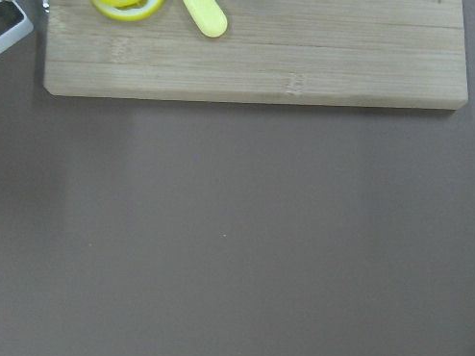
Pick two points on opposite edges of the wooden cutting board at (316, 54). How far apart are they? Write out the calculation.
Physical span ≈ 32.4 cm
Edges: (46, 54), (464, 54)
Span in the image = 464 - 46 = 418 px
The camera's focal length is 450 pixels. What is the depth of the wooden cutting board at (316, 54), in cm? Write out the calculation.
Distance from the camera = focal length · physical span / span in the image = 450 · 32.4 / 418 = 34.9 cm
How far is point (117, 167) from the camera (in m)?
0.337
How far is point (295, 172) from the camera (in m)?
0.353
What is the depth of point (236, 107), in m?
0.353
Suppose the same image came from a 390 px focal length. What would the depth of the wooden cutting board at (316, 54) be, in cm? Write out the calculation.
Distance from the camera = focal length · physical span / span in the image = 390 · 32.4 / 418 = 30.2 cm
